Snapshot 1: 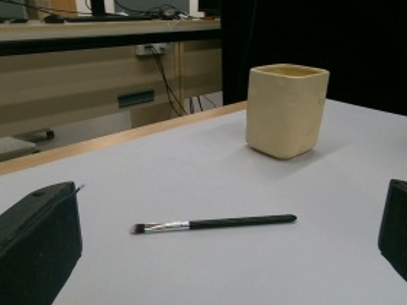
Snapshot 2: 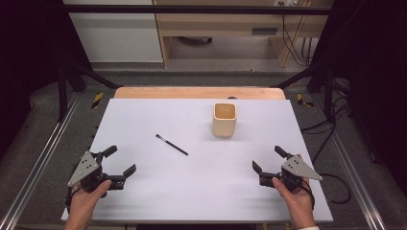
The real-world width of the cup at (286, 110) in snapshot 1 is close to 9.8 centimetres.
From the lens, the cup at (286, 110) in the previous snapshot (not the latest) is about 37.9 centimetres away.
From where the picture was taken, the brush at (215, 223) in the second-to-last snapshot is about 29.1 centimetres away.
